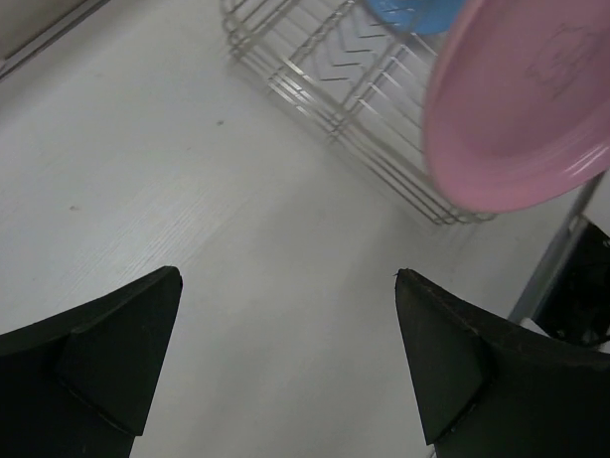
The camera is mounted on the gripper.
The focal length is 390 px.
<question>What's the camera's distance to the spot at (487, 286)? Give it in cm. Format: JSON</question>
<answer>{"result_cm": 55.5}</answer>
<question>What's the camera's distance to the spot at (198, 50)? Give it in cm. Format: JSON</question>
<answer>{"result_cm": 52.2}</answer>
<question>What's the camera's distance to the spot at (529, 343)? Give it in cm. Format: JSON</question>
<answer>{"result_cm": 7.7}</answer>
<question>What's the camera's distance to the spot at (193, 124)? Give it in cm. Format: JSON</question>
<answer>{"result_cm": 50.0}</answer>
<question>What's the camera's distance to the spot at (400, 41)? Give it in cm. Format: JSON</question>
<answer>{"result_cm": 59.1}</answer>
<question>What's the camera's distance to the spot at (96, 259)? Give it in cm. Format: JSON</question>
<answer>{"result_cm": 44.1}</answer>
